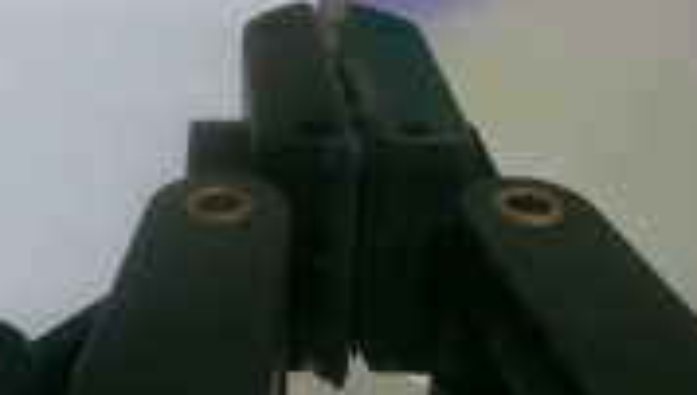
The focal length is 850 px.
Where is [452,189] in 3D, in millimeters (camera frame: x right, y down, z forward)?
(10, -1, 90)

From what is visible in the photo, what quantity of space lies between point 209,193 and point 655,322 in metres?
0.042

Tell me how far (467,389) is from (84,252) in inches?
5.50

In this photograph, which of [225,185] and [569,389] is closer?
[569,389]

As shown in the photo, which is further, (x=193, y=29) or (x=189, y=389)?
(x=193, y=29)

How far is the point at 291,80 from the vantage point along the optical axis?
0.336 feet

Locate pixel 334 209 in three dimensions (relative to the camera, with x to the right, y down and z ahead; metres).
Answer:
(-0.002, 0.001, 0.091)

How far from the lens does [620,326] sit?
0.222ft

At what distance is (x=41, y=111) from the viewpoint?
8.43 inches

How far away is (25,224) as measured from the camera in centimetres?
20.2

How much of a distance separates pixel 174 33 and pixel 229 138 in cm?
14.1

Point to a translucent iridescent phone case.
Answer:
(632, 103)

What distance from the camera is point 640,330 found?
0.221 ft

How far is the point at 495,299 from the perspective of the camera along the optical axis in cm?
7.5

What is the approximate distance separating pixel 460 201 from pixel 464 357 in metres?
0.015

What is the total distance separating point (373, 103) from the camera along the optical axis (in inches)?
3.76

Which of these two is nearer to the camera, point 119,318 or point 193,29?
point 119,318

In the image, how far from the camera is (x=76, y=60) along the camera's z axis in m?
0.222
